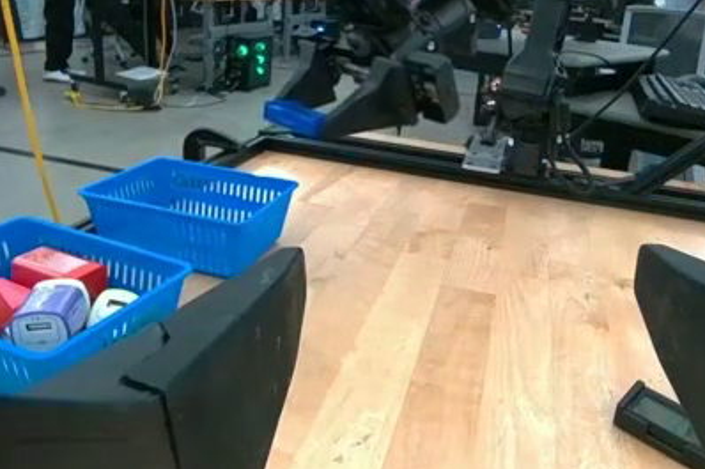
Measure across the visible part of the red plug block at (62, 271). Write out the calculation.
Actual size ≈ 5.7 cm
Endpoints: (14, 263), (106, 279)
Size in pixels = √((106 − 14)² + (279 − 263)²) = 93 px
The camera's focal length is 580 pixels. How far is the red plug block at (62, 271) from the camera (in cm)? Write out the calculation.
Distance = focal length × actual size ÷ size in pixels = 580 × 5.7 ÷ 93 = 35.5 cm
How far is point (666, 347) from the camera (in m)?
0.095
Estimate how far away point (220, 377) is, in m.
0.071
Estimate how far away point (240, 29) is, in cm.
417.1
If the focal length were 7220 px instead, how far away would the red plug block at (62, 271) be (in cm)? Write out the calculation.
Distance = focal length × actual size ÷ size in pixels = 7220 × 5.7 ÷ 93 = 442.5 cm
